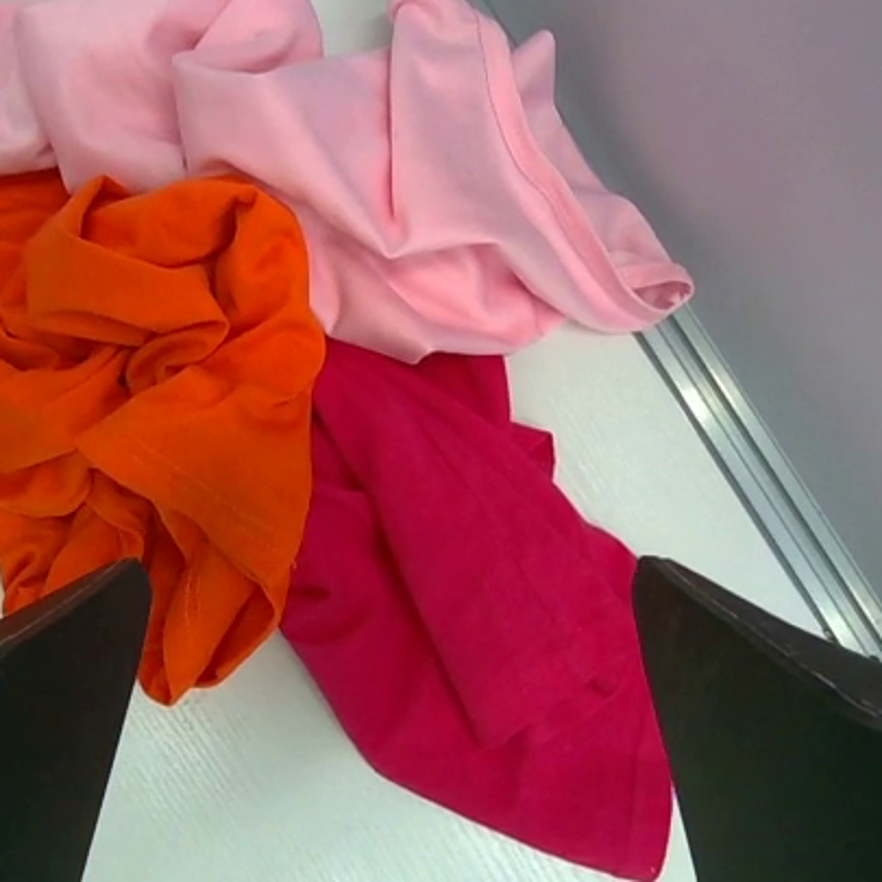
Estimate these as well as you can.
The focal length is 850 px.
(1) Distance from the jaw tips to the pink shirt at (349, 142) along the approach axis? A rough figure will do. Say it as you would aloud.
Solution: Twenty-five centimetres
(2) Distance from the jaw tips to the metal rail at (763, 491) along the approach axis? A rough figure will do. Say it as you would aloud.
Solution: Twenty-one centimetres
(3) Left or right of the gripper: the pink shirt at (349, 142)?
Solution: Left
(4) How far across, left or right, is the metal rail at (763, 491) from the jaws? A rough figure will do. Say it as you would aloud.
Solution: Right: twenty-one centimetres
